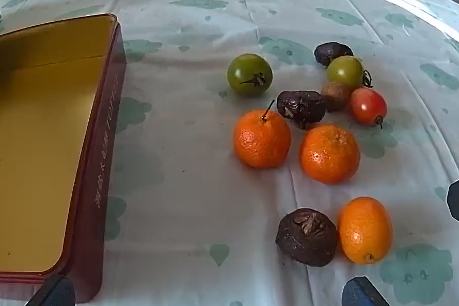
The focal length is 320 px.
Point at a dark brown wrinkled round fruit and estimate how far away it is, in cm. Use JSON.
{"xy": [307, 235], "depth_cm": 17.0}
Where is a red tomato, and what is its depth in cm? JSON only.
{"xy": [367, 104], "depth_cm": 22.7}
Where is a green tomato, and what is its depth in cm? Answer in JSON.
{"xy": [250, 74], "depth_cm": 23.4}
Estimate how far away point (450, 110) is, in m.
0.27
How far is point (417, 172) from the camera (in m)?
0.22
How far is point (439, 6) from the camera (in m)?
0.46
